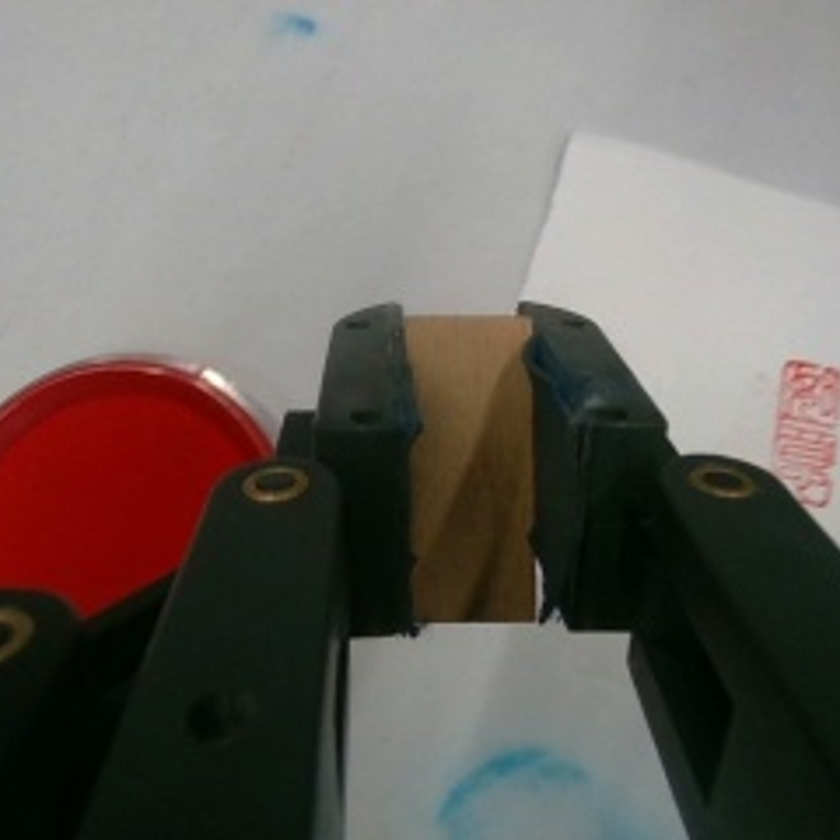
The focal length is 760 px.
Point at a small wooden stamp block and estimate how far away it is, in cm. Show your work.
Location: (474, 467)
Edges: (469, 315), (474, 620)
Size in pixels = sqrt((474 - 469)^2 + (620 - 315)^2) = 305 px
Real size ≈ 3.9 cm
Distance = focal length * real size / size in pixels = 760 * 3.9 / 305 = 9.7 cm
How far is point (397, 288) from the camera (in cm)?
17.8
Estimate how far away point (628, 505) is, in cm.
8.1
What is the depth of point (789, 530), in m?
0.069
